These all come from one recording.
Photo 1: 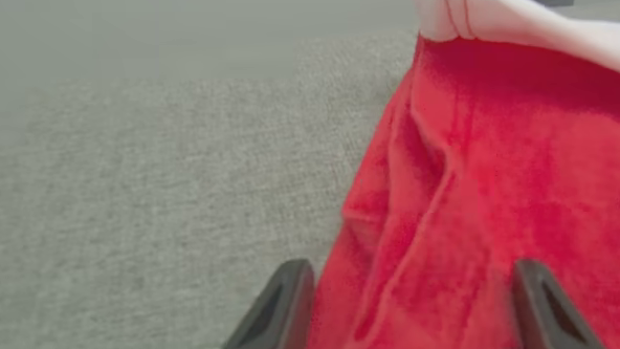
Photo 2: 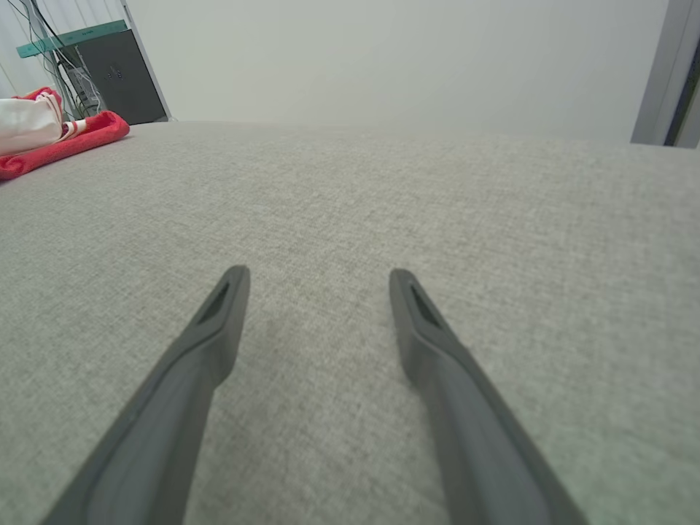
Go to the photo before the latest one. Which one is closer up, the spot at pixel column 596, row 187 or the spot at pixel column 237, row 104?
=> spot at pixel column 596, row 187
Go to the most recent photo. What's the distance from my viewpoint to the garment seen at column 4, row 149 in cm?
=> 28.7
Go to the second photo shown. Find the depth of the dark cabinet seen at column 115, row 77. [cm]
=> 172.2
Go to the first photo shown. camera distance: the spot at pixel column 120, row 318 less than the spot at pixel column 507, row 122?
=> yes
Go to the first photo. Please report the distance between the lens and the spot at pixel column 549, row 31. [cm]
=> 12.9
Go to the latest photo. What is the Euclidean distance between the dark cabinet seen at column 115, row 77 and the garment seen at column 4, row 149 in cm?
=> 190.1
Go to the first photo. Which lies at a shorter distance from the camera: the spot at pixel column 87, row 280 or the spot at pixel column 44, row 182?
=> spot at pixel column 87, row 280
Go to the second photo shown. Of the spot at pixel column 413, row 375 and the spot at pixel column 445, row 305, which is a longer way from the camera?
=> spot at pixel column 445, row 305
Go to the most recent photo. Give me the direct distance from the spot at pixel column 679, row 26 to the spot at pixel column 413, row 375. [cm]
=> 49.2
